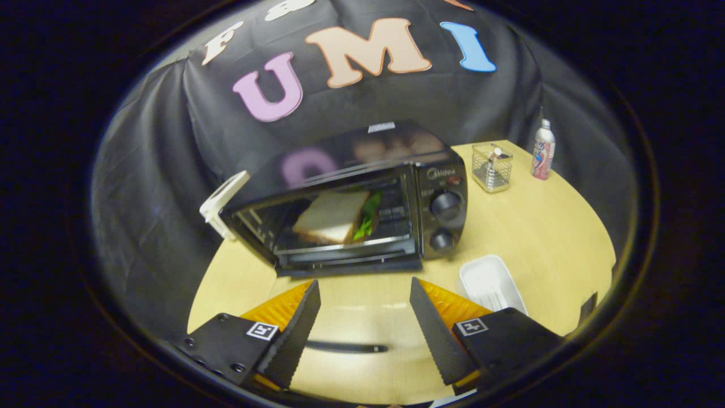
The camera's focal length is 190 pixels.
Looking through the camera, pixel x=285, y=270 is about 30.7 cm away.
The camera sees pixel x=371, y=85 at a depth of 48.7 cm.
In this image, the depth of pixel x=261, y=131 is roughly 62.0 cm.
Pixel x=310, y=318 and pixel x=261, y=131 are 80.9 cm apart.
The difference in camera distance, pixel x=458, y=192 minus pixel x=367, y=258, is -9.2 cm.
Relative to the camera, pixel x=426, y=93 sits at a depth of 49.7 cm.
